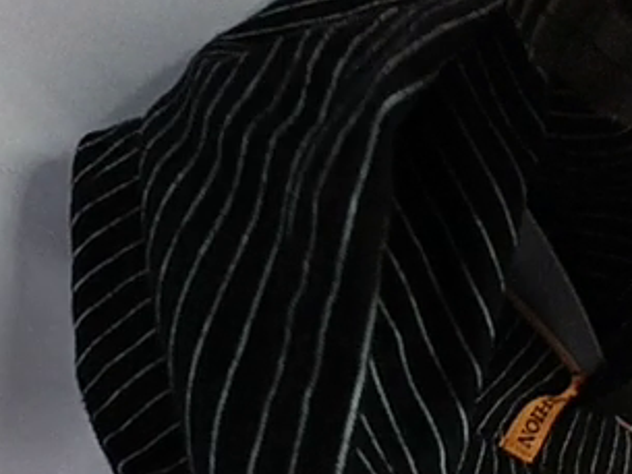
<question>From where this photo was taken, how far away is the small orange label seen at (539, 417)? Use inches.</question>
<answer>6.3 in.</answer>
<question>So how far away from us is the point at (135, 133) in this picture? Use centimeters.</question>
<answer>14.3 cm.</answer>
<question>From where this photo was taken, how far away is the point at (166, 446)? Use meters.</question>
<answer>0.115 m.</answer>
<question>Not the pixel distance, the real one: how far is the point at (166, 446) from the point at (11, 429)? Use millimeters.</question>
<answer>43 mm.</answer>
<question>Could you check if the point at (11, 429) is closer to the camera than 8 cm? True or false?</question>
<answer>False.</answer>
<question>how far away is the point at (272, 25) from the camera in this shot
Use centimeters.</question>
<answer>16.8 cm.</answer>
